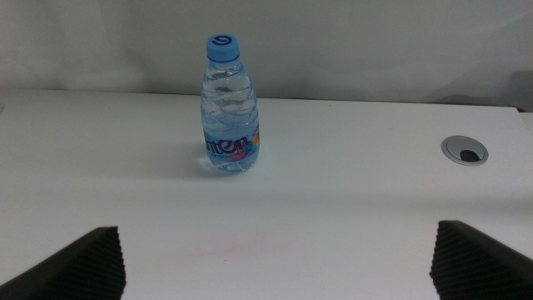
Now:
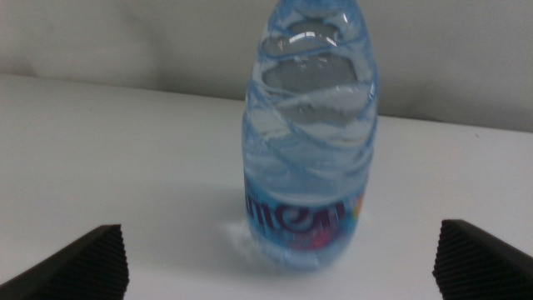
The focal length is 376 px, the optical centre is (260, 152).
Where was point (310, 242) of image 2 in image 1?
[235, 156]
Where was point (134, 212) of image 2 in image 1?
[149, 157]
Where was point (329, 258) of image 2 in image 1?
[246, 166]
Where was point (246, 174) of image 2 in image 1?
[204, 131]
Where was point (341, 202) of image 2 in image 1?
[245, 137]
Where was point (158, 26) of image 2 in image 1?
[146, 55]
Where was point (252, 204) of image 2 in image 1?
[208, 143]
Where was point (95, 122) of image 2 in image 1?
[114, 114]
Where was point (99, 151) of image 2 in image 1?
[122, 130]
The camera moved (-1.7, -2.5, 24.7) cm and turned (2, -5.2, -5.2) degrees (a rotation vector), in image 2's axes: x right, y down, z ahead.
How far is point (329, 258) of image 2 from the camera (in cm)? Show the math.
In image 1: (246, 166)
Lens distortion: small
Corrected for the turn = (246, 166) rotated by (-2, 5.2, 5.2) degrees = (278, 179)
Disparity in y = 179 - 258 = -79 px
Pixels from centre = 179 - 152 = 27 px
Depth = (focal length × move down - pixels from centre × move ahead) / disparity = (376 × (-2.5) - 27 × 24.7) / (-79) = (-940 - 666.9) / (-79) = -1606.9 / (-79) = 20.3 cm
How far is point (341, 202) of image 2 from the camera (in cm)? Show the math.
In image 1: (245, 137)
Lens distortion: small
Corrected for the turn = (245, 137) rotated by (-2, 5.2, 5.2) degrees = (280, 150)
Disparity in x = 280 - 341 = -61 px
Pixels from centre = 280 - 260 = 20 px
Depth = (focal length × move right - pixels from centre × move ahead) / disparity = (376 × (-1.7) - 20 × 24.7) / (-61) = (-639.2 - 494) / (-61) = -1133.2 / (-61) = 18.6 cm
